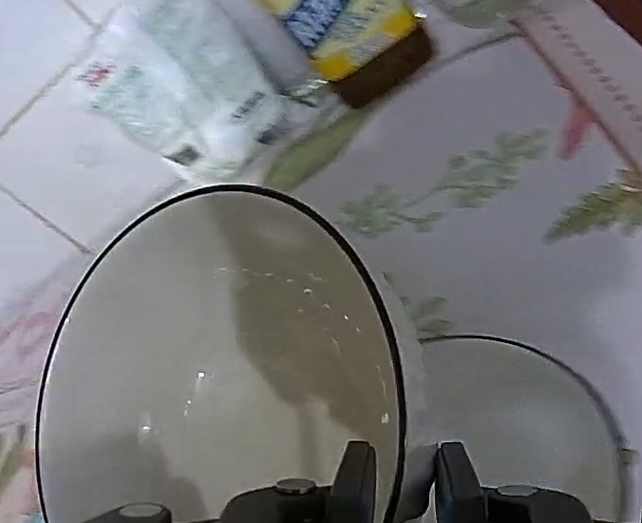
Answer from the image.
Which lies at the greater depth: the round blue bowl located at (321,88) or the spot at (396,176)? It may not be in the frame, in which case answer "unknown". unknown
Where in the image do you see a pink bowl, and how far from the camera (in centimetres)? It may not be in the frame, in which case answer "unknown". unknown
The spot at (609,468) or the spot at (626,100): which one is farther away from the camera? The spot at (626,100)
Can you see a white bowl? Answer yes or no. Yes
